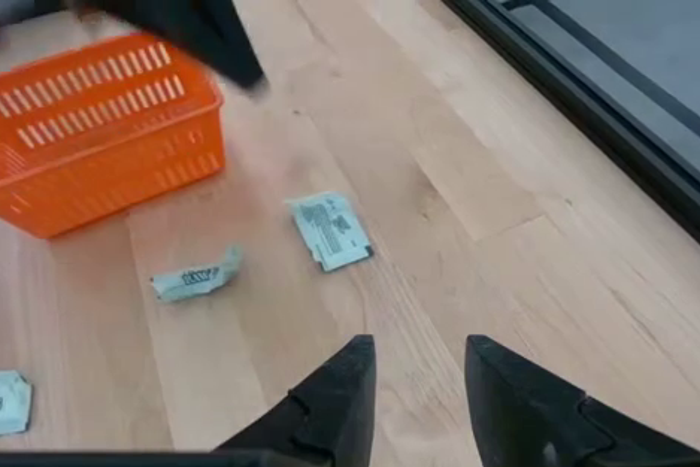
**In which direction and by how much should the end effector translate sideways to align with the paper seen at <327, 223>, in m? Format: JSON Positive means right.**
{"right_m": -0.038}

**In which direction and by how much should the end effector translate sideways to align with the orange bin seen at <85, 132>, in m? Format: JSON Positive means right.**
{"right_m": -0.220}

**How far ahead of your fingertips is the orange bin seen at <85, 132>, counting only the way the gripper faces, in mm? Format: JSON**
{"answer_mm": 267}

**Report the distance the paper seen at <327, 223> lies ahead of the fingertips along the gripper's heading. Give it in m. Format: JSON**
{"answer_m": 0.191}

